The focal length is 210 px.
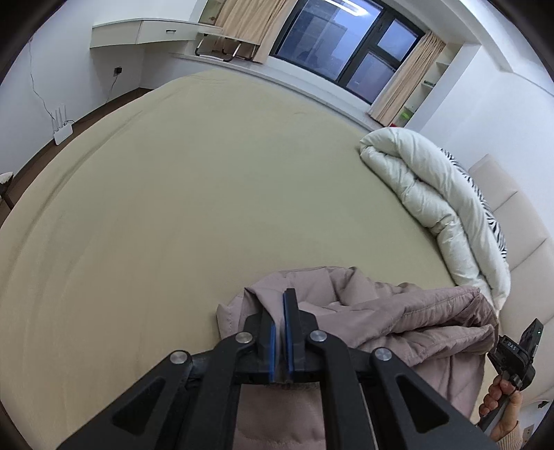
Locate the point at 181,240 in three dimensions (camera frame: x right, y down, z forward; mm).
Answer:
(-123, 1, 258)

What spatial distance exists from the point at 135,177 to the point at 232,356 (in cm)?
33.5

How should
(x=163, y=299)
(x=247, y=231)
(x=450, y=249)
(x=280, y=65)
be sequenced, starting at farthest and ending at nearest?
1. (x=280, y=65)
2. (x=450, y=249)
3. (x=247, y=231)
4. (x=163, y=299)

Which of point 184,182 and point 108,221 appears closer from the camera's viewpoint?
point 108,221

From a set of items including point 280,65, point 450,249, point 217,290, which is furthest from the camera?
point 280,65

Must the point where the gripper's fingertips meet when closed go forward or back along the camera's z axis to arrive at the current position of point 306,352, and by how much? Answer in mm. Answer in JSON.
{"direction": "back", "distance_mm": 58}

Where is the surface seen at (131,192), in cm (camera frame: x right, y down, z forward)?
(-21.9, -7.1, 26.1)

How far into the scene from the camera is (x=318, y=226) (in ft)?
1.28

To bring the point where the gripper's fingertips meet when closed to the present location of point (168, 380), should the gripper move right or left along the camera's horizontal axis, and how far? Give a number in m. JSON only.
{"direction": "left", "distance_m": 0.035}

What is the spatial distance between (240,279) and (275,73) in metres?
2.25

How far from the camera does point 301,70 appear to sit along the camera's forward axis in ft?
6.58

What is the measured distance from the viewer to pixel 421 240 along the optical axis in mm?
593

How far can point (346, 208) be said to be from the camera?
0.48 meters

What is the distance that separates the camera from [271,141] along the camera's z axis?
52.9 cm

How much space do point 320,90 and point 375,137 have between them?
1837 mm

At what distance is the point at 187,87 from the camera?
0.58 m

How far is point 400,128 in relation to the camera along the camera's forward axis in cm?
66.6

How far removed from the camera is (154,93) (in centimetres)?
47.6

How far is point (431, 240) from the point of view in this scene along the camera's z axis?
25.24 inches

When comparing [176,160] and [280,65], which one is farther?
[280,65]

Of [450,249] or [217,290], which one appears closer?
[217,290]

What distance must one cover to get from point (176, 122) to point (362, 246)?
20.38 inches

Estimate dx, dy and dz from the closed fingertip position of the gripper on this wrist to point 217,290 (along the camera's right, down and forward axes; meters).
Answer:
(-0.069, 0.024, 0.107)

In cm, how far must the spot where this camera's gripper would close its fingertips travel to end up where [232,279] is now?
13.6

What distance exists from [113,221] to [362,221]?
49.3cm

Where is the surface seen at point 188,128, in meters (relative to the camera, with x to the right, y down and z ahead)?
(-0.204, -0.257, 0.417)

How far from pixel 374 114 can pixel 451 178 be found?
2.19 m
